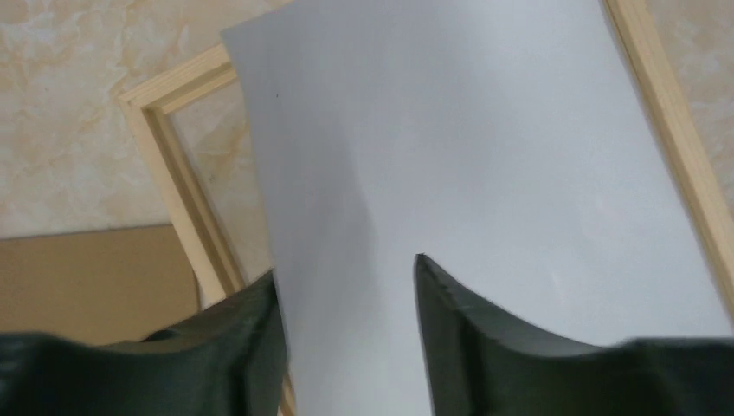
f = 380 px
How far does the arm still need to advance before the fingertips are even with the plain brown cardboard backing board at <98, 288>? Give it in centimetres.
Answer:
6.1
